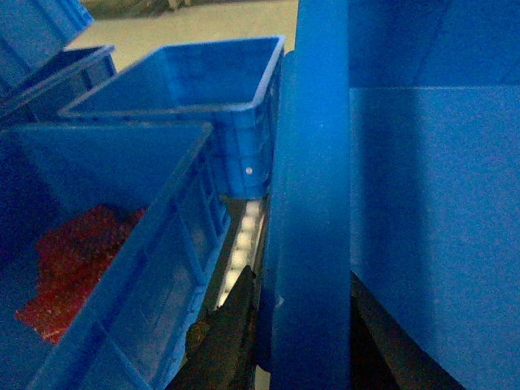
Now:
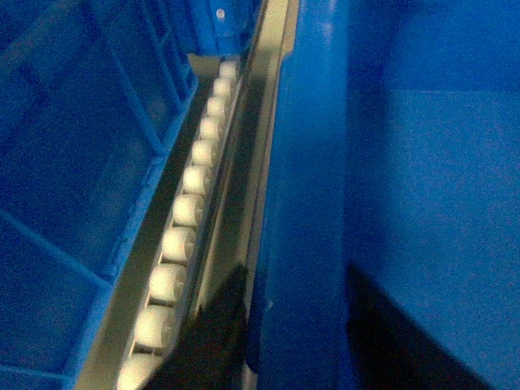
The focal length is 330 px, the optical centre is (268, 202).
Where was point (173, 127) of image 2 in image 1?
[211, 259]
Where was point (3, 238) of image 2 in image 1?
[110, 364]
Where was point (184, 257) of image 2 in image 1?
hidden
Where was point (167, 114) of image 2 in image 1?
[208, 249]
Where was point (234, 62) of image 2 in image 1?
[257, 202]
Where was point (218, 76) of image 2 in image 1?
[246, 214]
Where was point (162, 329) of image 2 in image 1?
out of view
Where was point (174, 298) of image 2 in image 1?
out of view
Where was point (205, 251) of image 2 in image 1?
hidden
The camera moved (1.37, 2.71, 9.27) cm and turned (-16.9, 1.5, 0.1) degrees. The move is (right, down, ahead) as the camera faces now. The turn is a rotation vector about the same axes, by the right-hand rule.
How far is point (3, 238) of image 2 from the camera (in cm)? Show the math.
In image 1: (110, 364)
Lens distortion: small
Without the rotation = (110, 364) rotated by (16.9, -1.5, -0.1) degrees = (114, 257)
Parallax in x = 114 − 3 = 111 px
Pixels from centre = 114 − 268 = -154 px
Depth = (focal length × move right − pixels from centre × move ahead) ÷ parallax = (330 × 1.37 − (-154) × 9.27) ÷ 111 = (452.1 − (-1427.58)) ÷ 111 = 1879.68 ÷ 111 = 16.9 cm
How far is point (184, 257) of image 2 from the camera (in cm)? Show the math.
In image 1: hidden, so can't triangulate
Depth by eye ≈ 29.2 cm
